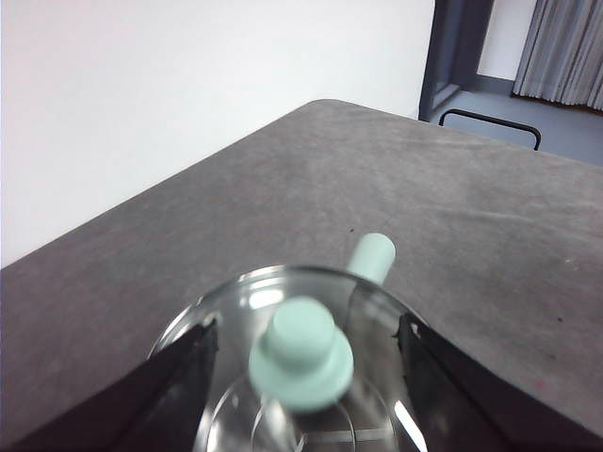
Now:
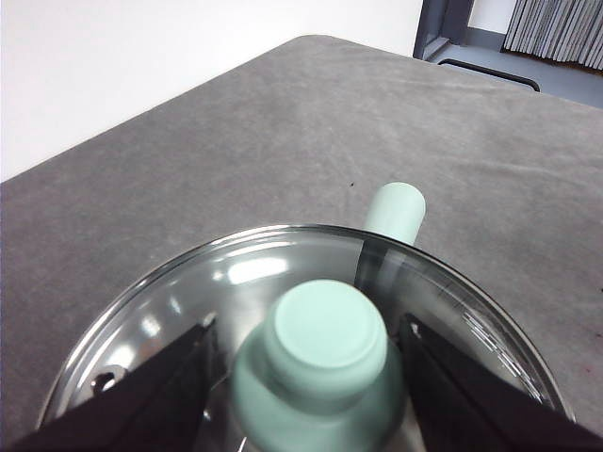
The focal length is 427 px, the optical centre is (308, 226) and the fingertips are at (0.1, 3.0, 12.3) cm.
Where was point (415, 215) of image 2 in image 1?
[385, 259]
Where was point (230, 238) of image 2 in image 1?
[249, 277]
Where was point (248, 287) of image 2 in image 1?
[263, 311]
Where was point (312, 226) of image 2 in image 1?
[305, 267]
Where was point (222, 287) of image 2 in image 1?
[246, 311]
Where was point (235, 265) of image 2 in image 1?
[252, 296]
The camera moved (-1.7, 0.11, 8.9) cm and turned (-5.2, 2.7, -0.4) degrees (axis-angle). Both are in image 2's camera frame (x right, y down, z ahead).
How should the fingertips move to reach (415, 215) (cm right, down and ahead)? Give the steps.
In image 1: (385, 259)
Lens distortion: small
Corrected for the turn = (385, 259) rotated by (5.2, -2.7, 0.4) degrees = (364, 221)
Parallax in x = 364 - 415 = -51 px
Pixels from centre = 364 - 308 = 56 px
Depth = (focal length * move right - pixels from centre * move ahead) / parallax = (427 * (-1.7) - 56 * 8.9) / (-51) = (-725.9 - 498.4) / (-51) = -1224.3 / (-51) = 24.0 cm
Right of the camera = (x - centre x) * depth / focal length = (415 - 308) * 24.0 / 427 = 6.0 cm
Down from the camera = (y - centre y) * depth / focal length = (215 - 226) * 24.0 / 427 = -0.6 cm
Offset = (right, down, depth) - fingertips = (6.0, -0.6, 24.0) - (0.1, 3.0, 12.3) = (5.9, -3.6, 11.7) cm
Between the fingers? no
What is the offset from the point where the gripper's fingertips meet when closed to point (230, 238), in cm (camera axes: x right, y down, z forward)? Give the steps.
In image 1: (249, 277)
Lens distortion: small
Corrected for the turn = (249, 277) rotated by (5.2, -2.7, 0.4) degrees = (229, 238)
Parallax in x = 229 - 230 = -1 px, too small to triangulate
Depth ~ 18.6 cm
Right of the camera = (x - centre x) * depth / focal length = (230 - 308) * 18.6 / 427 = -3.4 cm
Down from the camera = (y - centre y) * depth / focal length = (238 - 226) * 18.6 / 427 = 0.5 cm
Offset = (right, down, depth) - fingertips = (-3.4, 0.5, 18.6) - (0.1, 3.0, 12.3) = (-3.5, -2.5, 6.3) cm
Between the fingers? no
